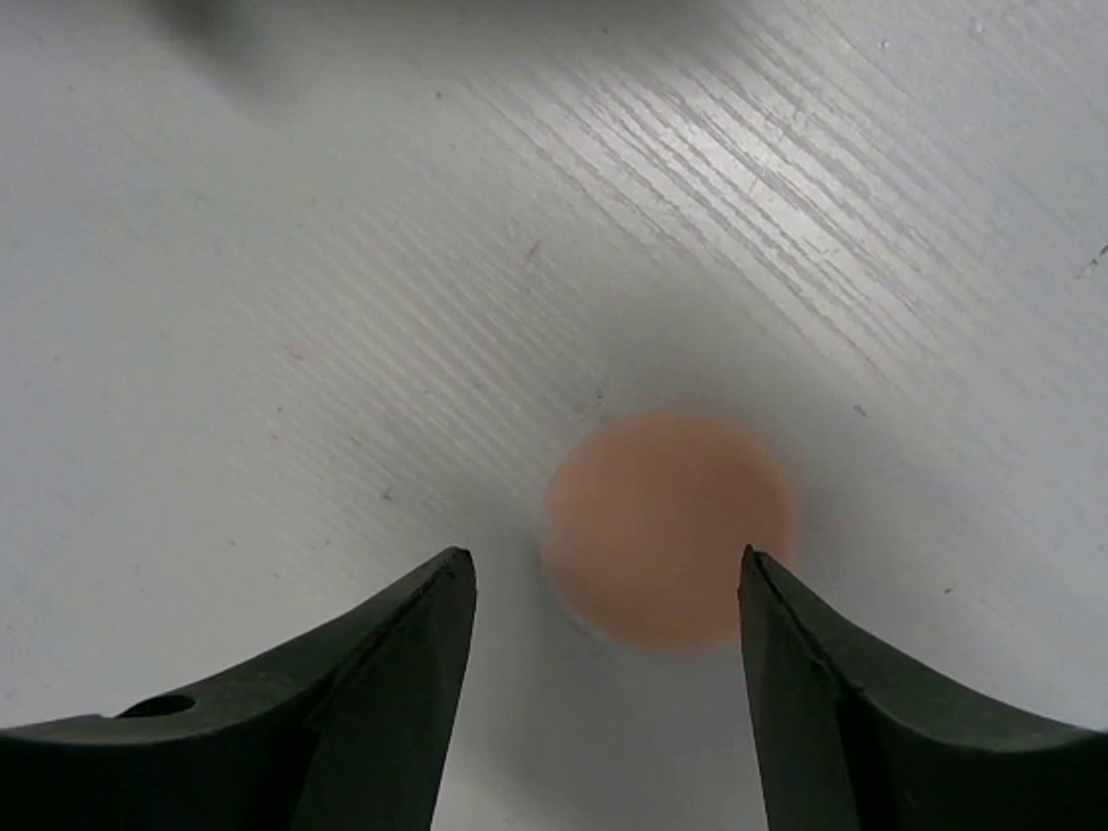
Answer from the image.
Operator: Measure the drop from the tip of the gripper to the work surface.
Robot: About 3.9 cm.
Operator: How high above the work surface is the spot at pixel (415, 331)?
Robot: About 0.0 cm.
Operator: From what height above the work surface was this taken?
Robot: About 17.9 cm.
